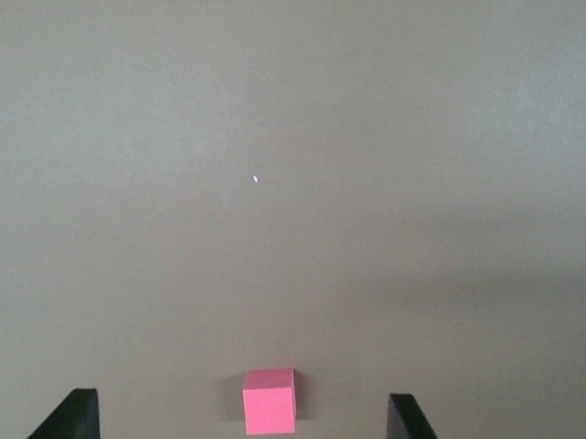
Prompt: How much distance separates the camera from the red block near (271,402)? Use a full sentence.
Response: The range from the camera to the red block near (271,402) is 59.4 cm.

Prompt: Report the depth value at the point at (576,339). Use a full sentence.
Response: Looking through the camera, the point at (576,339) is about 63.7 cm away.

Prompt: Is the point at (213,8) more than 100 cm from where the picture was taken? Write 1 for yes and 0 for no.
Response: 0

Prompt: Please tell me the depth of the point at (308,209) as seen from the camera. Use a full sentence.
Response: The camera's distance to the point at (308,209) comes out to 62.2 cm.

Prompt: Not the pixel distance, the real one: how far is the red block near (271,402) from the point at (308,209)? Use a full sentence.
Response: The distance from the red block near (271,402) to the point at (308,209) is 24.3 cm.

Prompt: distance camera the point at (523,151)
Use a full sentence.
Response: Measured from the camera, the point at (523,151) is 61.1 cm away.

Prompt: What's the range from the camera to the point at (13,219)? Use a full sentence.
Response: The point at (13,219) lies at roughly 62.7 cm from the camera.

